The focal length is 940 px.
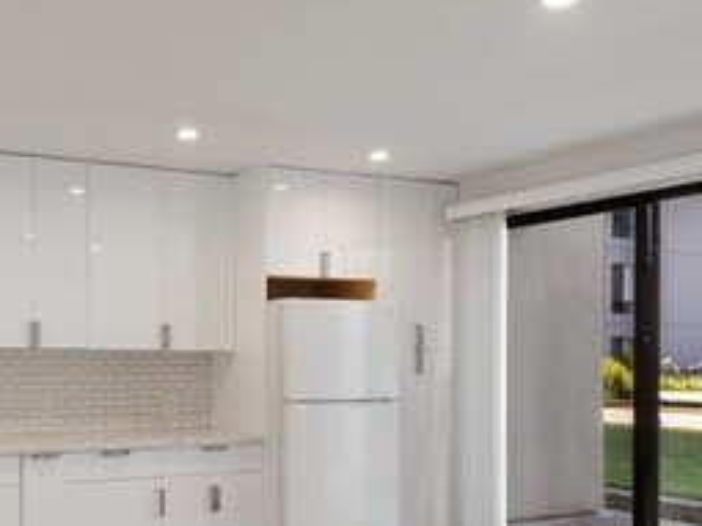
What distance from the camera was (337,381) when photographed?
5.39m

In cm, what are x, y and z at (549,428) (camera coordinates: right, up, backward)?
(144, -127, -747)

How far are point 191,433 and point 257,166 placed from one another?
161cm

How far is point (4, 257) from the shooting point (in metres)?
4.78

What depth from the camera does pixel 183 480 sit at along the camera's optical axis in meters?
5.05

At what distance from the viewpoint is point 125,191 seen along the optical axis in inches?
207

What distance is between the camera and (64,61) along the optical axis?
348 centimetres

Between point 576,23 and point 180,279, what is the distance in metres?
2.76

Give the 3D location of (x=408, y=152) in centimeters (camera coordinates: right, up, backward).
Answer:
(28, 58, -536)

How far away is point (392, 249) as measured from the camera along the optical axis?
5.96m

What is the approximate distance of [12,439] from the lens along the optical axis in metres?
4.85

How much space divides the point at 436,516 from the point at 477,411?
0.73m

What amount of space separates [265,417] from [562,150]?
2.15 meters

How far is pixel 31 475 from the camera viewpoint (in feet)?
14.8

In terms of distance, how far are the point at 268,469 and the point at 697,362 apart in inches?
90.7

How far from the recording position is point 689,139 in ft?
16.5

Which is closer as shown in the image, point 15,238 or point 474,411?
point 15,238

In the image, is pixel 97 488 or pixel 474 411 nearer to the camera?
pixel 97 488

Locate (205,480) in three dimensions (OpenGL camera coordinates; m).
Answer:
(-0.81, -1.21, -5.13)

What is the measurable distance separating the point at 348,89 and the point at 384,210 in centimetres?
193
